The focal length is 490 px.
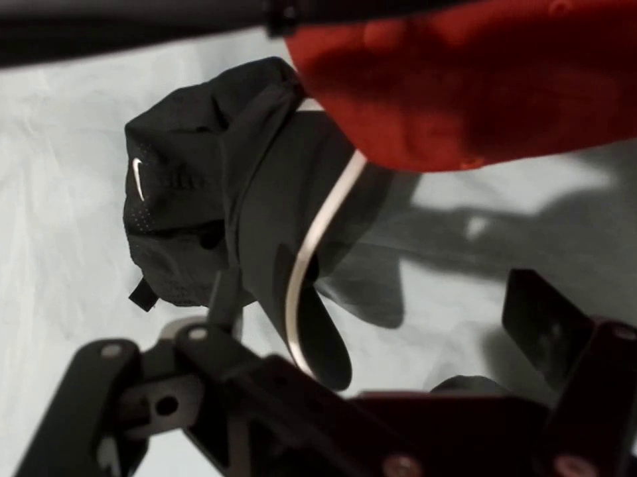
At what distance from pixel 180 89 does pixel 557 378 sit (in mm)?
268

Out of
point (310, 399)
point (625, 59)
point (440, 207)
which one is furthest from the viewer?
point (440, 207)

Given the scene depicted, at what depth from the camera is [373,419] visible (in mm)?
79

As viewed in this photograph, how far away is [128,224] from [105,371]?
0.252m

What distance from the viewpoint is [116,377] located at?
0.096 metres

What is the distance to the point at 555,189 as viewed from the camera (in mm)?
262

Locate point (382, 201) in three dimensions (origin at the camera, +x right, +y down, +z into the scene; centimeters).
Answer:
(3.8, -2.2, 29.5)

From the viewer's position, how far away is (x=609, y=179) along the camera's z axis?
0.253 meters

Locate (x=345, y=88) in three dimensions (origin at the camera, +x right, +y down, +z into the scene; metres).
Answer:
(0.009, -0.049, 0.161)

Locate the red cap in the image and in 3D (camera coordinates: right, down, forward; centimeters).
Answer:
(488, 87), at (5.6, -5.0, 16.6)

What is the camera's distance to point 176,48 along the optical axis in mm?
330

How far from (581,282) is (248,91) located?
0.684 ft

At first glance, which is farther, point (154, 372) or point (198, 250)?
point (198, 250)

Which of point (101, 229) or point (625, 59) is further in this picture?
point (101, 229)

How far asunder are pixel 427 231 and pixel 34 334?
36.1cm

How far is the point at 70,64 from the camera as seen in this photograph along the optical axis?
14.32 inches

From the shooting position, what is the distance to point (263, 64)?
0.954ft

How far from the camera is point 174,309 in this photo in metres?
0.362
